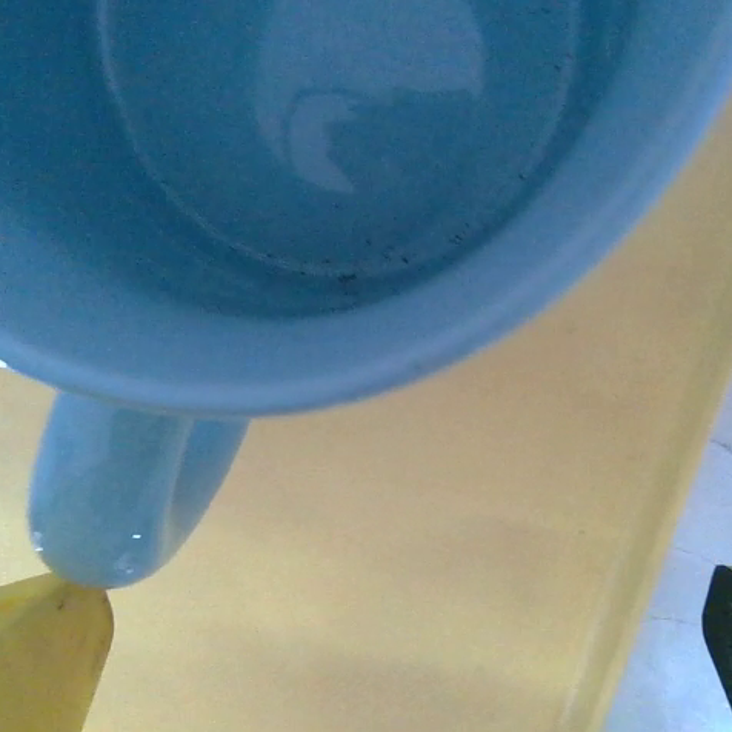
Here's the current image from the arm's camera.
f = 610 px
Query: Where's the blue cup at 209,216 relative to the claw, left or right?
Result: Left
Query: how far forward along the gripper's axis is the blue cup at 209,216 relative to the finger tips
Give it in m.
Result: About 0.062 metres
